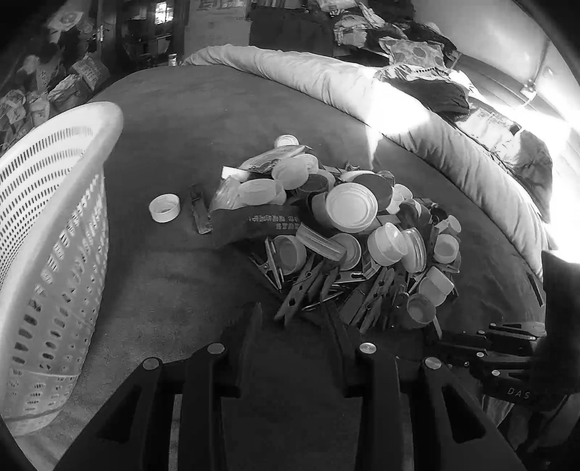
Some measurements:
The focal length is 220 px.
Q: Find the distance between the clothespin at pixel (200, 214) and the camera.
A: 18.1 cm
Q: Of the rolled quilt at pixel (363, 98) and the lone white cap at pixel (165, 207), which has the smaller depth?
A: the lone white cap
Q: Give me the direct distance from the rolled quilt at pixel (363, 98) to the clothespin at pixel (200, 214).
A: 46.5 cm
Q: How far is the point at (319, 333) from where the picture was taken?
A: 14.9 cm
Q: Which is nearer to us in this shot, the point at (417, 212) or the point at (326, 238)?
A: the point at (326, 238)
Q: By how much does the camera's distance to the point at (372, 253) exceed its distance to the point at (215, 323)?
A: 2.9 cm
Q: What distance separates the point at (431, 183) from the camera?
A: 34.4 cm
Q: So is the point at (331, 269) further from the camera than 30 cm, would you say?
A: no
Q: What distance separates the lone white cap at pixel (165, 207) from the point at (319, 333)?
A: 17.0 cm
